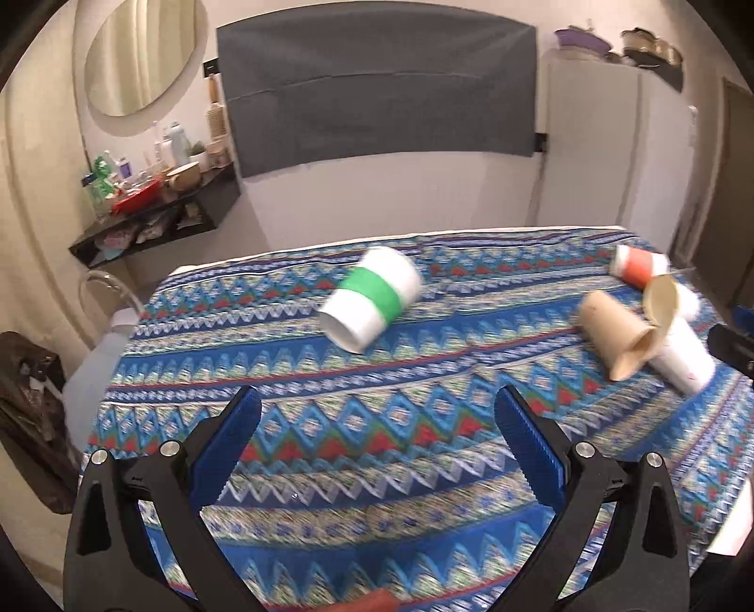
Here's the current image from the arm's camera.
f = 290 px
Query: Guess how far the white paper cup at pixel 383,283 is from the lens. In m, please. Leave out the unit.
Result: 0.268
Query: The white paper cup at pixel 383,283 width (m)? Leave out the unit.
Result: 0.060
